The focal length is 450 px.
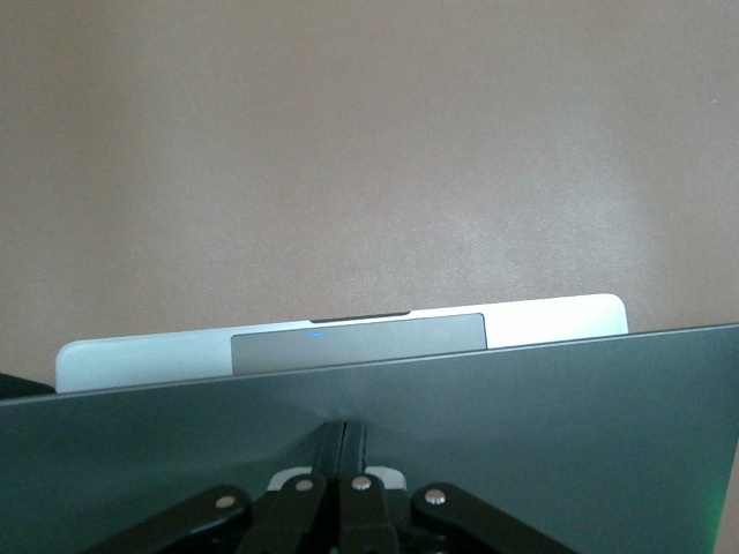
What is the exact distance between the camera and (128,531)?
9.9cm

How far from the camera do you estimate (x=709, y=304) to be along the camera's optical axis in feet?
0.877

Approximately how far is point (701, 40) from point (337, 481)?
34.7 cm

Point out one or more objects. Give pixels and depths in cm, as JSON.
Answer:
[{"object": "lid", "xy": [554, 439], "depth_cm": 17.4}]

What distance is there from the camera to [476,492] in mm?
176

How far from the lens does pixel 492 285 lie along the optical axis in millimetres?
254

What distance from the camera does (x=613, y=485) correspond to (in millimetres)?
180

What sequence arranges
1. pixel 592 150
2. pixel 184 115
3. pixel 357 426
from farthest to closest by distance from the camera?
pixel 592 150 > pixel 184 115 > pixel 357 426

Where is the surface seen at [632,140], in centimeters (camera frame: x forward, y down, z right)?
(27.4, -8.8, 16.0)

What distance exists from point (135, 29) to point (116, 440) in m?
0.222

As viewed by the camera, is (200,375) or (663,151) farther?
(663,151)

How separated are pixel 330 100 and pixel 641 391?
8.37 inches

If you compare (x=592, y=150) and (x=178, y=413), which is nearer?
(x=178, y=413)

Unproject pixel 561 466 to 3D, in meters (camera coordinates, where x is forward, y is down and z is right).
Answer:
(0.176, 0.073, 0.075)

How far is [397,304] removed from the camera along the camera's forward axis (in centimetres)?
24.7

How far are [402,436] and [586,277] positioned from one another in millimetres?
158

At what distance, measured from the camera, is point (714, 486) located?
0.601 feet

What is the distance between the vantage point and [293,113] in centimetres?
25.3
